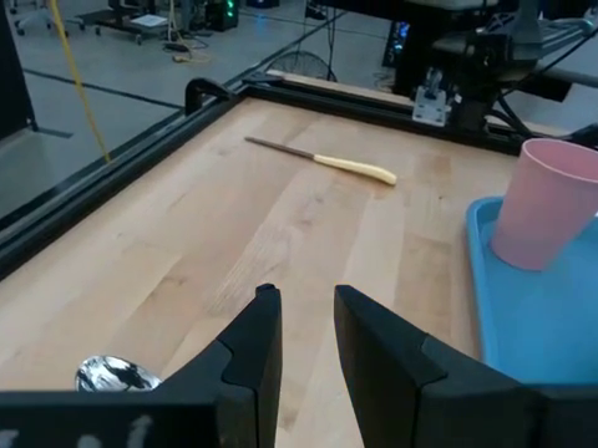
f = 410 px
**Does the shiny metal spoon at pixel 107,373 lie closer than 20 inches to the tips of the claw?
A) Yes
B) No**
A

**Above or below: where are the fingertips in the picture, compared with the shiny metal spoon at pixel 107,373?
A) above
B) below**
A

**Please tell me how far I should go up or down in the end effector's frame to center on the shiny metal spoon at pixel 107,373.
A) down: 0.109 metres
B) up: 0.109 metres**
A

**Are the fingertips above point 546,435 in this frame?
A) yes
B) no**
A

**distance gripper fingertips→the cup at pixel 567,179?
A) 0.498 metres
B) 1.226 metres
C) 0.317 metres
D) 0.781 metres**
C

